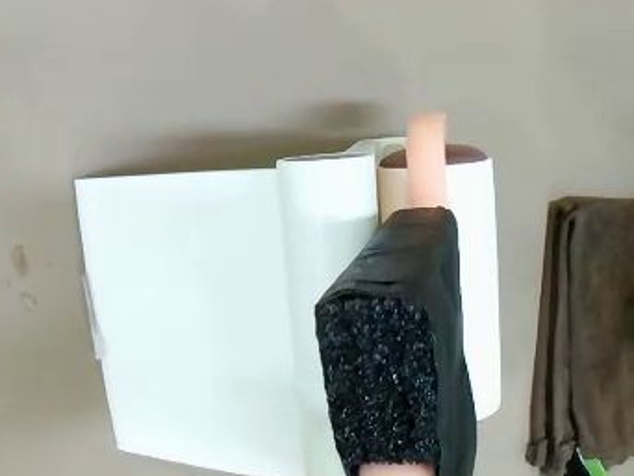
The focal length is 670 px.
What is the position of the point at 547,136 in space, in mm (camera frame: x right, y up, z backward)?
(118, 55, -330)

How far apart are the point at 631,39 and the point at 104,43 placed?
0.29 meters

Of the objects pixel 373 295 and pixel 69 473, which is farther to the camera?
pixel 69 473

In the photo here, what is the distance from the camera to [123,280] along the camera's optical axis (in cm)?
22.2

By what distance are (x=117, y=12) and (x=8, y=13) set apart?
0.04 meters

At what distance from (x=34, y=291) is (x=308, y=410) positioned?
0.362ft

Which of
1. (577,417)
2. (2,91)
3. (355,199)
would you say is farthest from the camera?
(577,417)

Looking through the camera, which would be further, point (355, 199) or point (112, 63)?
point (112, 63)

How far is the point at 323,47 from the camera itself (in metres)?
0.27

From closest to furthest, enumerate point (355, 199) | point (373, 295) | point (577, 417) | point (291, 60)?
point (373, 295)
point (355, 199)
point (291, 60)
point (577, 417)

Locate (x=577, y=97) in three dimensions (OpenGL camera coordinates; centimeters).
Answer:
(13.9, 7.9, -33.8)

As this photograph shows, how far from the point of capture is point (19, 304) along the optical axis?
221 millimetres

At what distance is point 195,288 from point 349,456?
0.10m

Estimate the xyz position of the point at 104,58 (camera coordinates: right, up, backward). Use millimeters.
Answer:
(-75, 65, -226)

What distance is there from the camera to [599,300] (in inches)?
14.01

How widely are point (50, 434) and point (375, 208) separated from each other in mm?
150

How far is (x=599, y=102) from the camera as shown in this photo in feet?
1.14

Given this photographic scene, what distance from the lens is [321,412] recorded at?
18.1cm

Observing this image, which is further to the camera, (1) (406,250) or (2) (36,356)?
(2) (36,356)

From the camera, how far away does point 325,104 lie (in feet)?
0.89

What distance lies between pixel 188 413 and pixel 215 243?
0.06 metres

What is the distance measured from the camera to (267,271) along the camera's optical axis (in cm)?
19.3

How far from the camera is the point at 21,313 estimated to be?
222 mm
